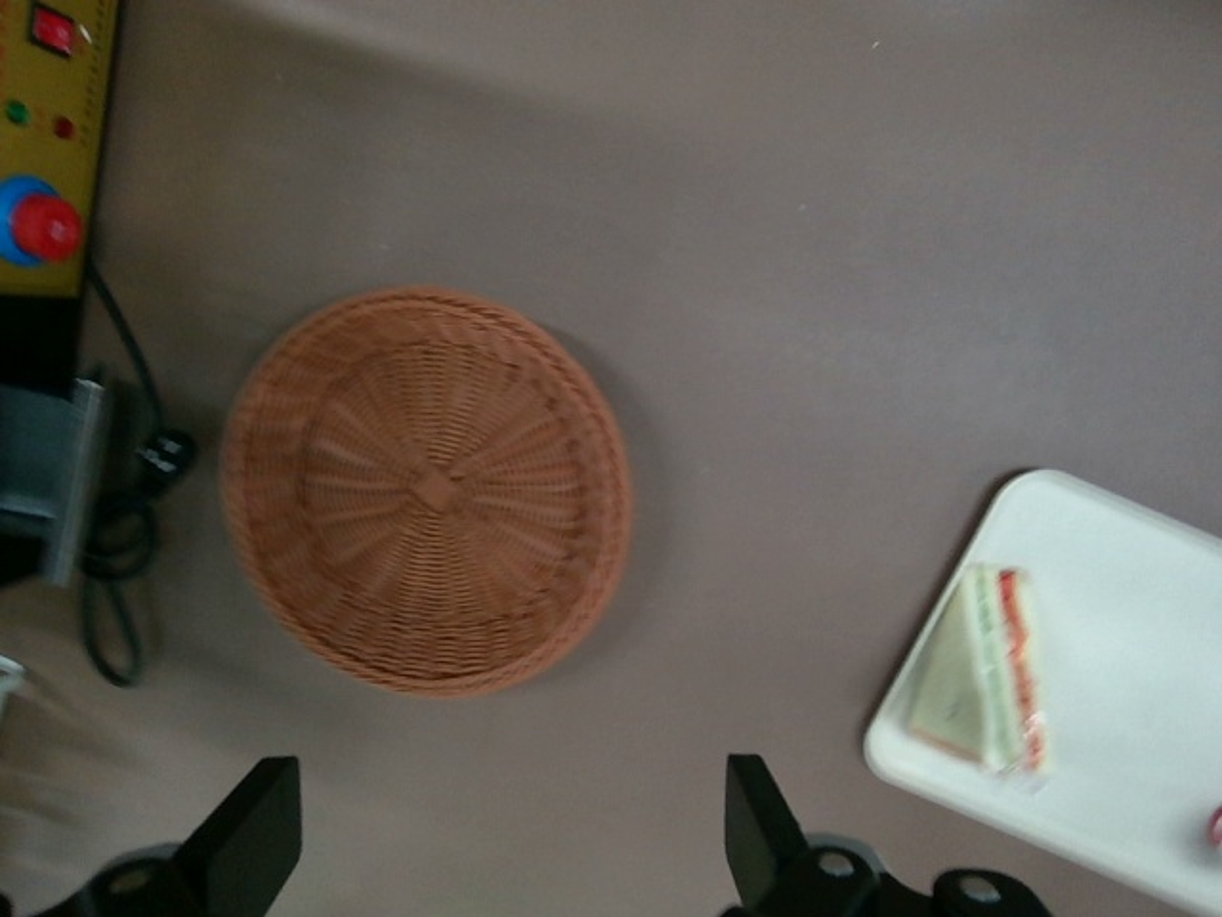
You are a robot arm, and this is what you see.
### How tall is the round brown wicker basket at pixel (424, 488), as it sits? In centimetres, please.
4.9

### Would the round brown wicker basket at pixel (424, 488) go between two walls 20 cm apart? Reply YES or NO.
NO

